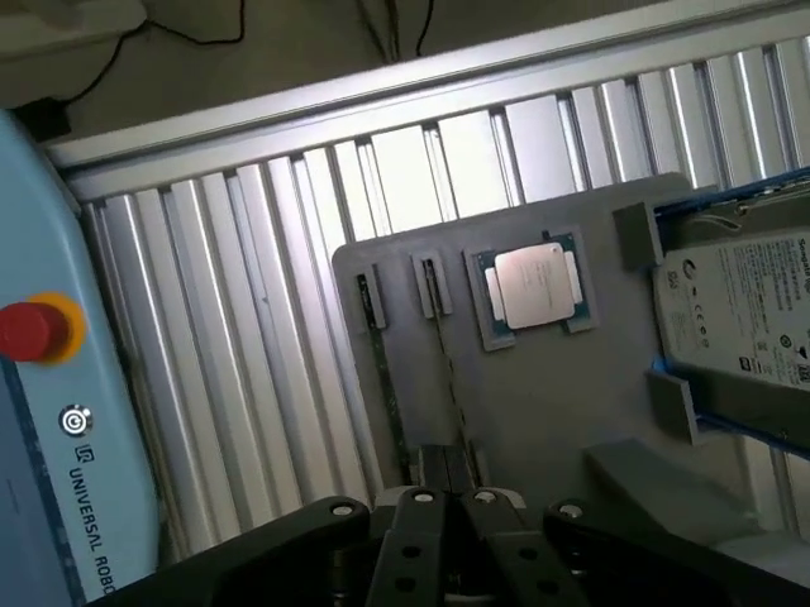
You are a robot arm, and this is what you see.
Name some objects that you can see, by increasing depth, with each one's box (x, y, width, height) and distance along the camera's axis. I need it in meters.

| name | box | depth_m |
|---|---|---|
| computer processor chip | [495, 243, 81, 87] | 0.268 |
| gray plastic tray | [333, 175, 411, 330] | 0.284 |

